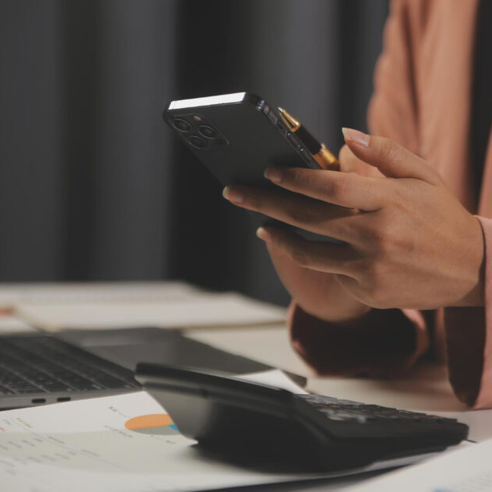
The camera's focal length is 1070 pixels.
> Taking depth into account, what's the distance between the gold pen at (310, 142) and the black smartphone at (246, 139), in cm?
4.3 cm
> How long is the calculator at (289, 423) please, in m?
0.167 m
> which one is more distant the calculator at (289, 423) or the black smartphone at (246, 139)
the black smartphone
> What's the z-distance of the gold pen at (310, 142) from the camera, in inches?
25.3 in
